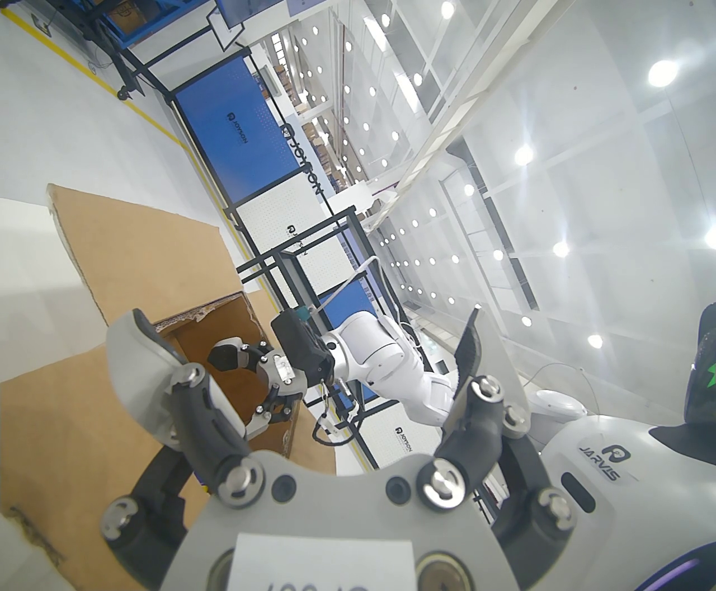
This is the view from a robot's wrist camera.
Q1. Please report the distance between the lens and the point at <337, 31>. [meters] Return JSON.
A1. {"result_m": 4.463}

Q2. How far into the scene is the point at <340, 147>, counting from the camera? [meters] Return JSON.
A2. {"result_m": 6.186}

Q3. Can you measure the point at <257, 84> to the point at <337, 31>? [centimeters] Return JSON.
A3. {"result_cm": 290.1}

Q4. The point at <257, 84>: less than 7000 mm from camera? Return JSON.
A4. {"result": true}

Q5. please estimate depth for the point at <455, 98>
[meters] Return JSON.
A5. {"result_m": 4.048}

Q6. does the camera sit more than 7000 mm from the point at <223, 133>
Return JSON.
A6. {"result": false}

